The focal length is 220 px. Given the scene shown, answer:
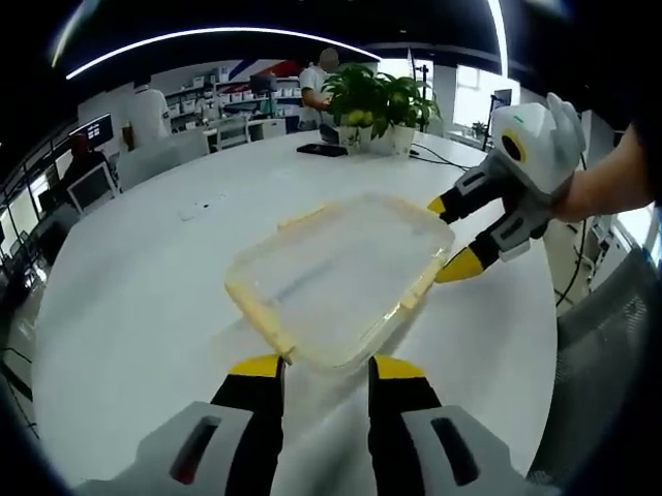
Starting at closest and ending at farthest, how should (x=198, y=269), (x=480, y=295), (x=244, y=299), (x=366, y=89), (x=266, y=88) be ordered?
1. (x=244, y=299)
2. (x=480, y=295)
3. (x=198, y=269)
4. (x=366, y=89)
5. (x=266, y=88)

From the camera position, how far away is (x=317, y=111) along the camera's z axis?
1252mm

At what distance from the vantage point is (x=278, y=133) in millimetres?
2885

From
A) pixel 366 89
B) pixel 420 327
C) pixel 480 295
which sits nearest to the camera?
pixel 420 327

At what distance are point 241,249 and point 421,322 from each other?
22.4cm

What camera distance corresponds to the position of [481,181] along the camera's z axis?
6.49 inches

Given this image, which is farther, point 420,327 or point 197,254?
point 197,254

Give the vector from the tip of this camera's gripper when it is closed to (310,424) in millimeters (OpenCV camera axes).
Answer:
(-9, 65, -8)

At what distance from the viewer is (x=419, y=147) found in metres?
0.85

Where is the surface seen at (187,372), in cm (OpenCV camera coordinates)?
(-11.7, 9.8, 13.6)

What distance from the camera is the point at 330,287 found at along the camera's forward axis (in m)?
0.17

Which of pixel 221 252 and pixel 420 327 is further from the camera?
pixel 221 252

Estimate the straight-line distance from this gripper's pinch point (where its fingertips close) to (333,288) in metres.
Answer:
0.06

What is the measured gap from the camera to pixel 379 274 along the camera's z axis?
18.7 cm

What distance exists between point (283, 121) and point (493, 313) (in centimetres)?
350.3

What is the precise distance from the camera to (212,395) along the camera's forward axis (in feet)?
0.41

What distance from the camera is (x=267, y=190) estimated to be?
0.41m

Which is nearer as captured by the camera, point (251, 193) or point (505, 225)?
point (505, 225)

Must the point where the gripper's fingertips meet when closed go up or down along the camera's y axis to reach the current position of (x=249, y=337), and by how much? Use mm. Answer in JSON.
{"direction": "down", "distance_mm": 20}

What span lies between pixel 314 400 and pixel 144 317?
201mm

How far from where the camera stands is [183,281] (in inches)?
8.57

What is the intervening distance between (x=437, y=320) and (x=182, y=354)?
0.24m

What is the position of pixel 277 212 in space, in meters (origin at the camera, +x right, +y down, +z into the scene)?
(-0.079, -0.069, 0.338)

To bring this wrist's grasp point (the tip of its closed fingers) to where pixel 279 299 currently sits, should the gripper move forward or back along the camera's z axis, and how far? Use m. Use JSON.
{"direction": "forward", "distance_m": 0.042}

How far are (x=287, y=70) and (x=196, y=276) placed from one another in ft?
21.72

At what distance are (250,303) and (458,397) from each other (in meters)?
0.17

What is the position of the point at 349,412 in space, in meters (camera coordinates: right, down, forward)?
(0.015, 0.109, 0.123)
